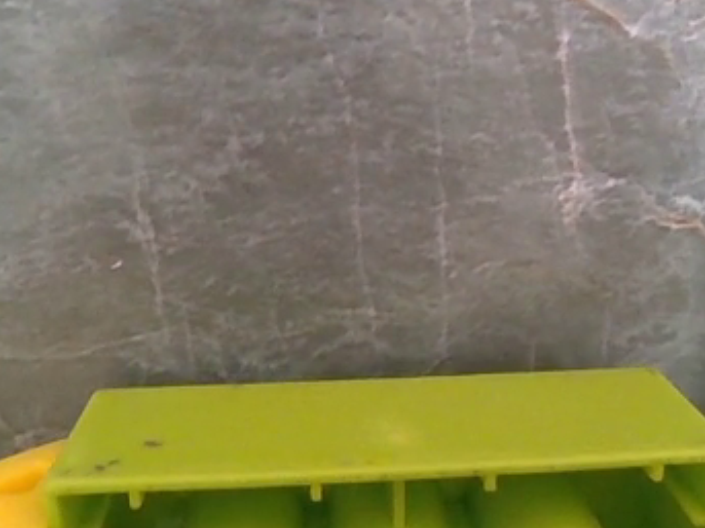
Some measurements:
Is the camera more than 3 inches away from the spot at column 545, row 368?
Yes.
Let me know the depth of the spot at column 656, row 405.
3.4 inches.
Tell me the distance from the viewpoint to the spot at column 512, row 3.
3.5 inches.
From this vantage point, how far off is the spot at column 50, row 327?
3.6 inches.
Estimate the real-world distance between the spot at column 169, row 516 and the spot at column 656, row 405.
2.1 inches.
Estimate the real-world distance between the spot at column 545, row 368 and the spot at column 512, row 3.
1.8 inches.
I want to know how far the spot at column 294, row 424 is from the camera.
3.3 inches.
